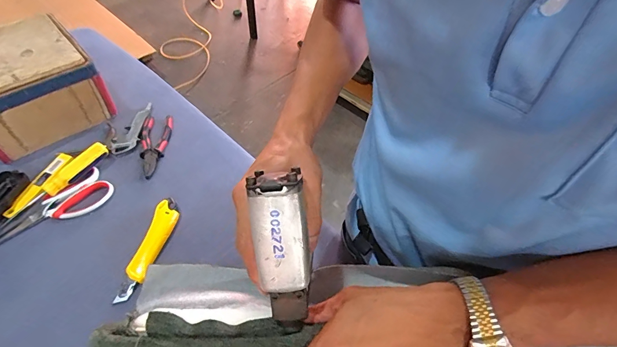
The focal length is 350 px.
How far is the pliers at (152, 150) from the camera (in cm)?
64.9
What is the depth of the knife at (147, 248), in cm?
52.1
